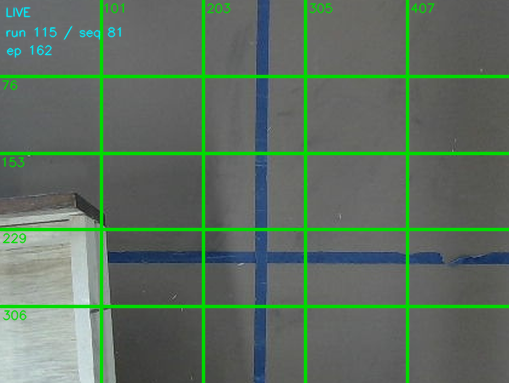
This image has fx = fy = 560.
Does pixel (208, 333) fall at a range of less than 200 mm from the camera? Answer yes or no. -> no
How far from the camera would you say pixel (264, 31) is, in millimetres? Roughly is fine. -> Approximately 476 mm.
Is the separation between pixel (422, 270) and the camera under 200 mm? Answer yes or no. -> no
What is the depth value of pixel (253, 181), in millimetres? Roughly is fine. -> Around 474 mm.
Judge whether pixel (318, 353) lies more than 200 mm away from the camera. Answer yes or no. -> yes
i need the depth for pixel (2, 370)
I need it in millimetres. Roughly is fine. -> 349 mm from the camera.
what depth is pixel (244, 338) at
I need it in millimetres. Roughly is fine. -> Around 471 mm.
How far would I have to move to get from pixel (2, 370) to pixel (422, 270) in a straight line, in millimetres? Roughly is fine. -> Best guess: 336 mm.
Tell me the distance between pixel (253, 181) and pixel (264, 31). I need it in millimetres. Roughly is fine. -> About 124 mm, straight-line.
